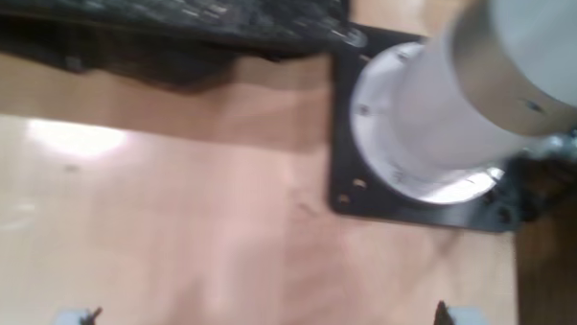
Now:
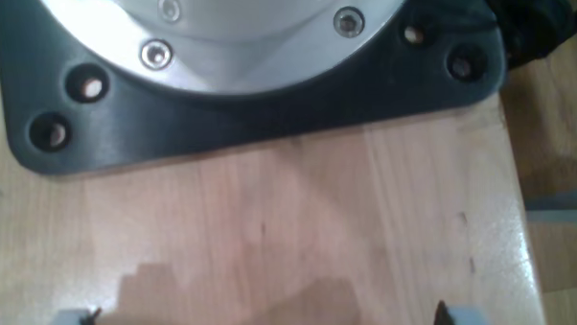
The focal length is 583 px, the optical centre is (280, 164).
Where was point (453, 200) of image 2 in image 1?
[489, 269]
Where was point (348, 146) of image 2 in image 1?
[452, 235]
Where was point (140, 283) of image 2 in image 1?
[362, 268]
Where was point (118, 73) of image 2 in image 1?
[382, 181]
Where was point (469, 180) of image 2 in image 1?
[496, 263]
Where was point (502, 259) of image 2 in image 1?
[504, 299]
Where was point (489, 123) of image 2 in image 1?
[507, 242]
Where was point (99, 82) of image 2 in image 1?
[365, 181]
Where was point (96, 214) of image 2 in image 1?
[350, 234]
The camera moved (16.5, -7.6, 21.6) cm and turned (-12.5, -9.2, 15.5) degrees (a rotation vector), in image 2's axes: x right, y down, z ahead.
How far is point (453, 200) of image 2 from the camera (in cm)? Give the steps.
Same point in image 1: (489, 269)
Lens distortion: small
With the camera's turn undone = (489, 269) rotated by (12.5, 9.2, -15.5) degrees = (605, 68)
Parallax in x = 605 - 453 = 152 px
Pixels from centre = 605 - 280 = 325 px
Depth = (focal length * move right - pixels from centre * move ahead) / parallax = (583 * 16.5 - 325 * 21.6) / 152 = (9619.5 - 7020) / 152 = 2599.5 / 152 = 17.1 cm
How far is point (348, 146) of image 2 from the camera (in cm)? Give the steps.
Same point in image 1: (452, 235)
Lens distortion: small
With the camera's turn undone = (452, 235) rotated by (12.5, 9.2, -15.5) degrees = (557, 44)
Parallax in x = 557 - 348 = 209 px
Pixels from centre = 557 - 280 = 277 px
Depth = (focal length * move right - pixels from centre * move ahead) / parallax = (583 * 16.5 - 277 * 21.6) / 209 = (9619.5 - 5983.2) / 209 = 3636.3 / 209 = 17.4 cm
